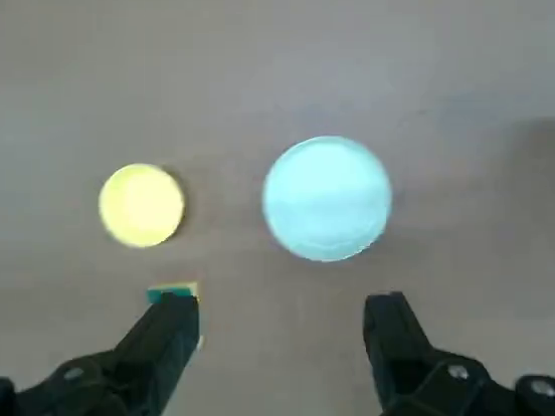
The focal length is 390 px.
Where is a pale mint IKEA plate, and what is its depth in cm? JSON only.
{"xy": [327, 189], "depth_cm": 58.4}
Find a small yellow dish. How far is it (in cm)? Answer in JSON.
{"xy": [141, 202], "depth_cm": 59.5}
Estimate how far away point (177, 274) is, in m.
0.610
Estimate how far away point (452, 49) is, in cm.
55.8
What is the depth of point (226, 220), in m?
0.598
